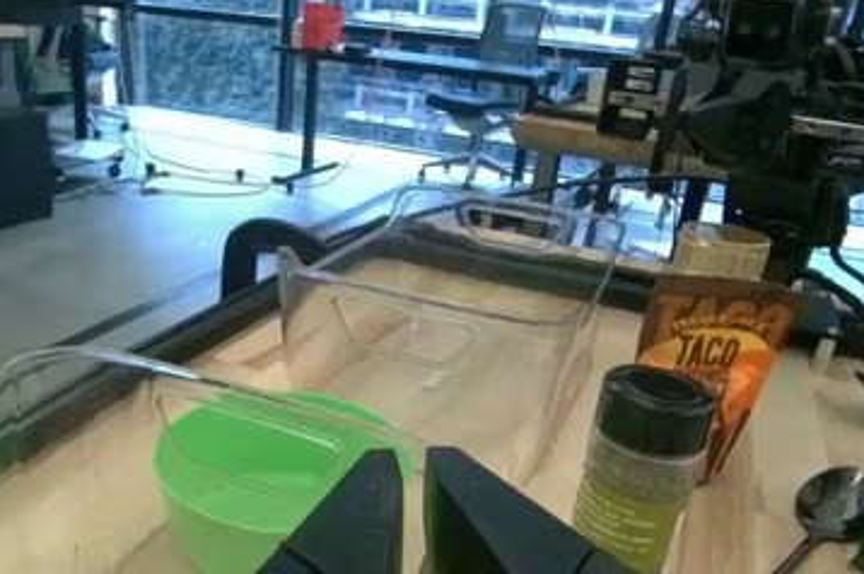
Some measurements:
Must the jaws be moved left so they line up with the packet @ x=717, y=324? Answer yes or no.
no

what's the forward distance to the packet @ x=717, y=324 from the fingertips along the tool axis
(Unit: cm) Just the number.
29.7

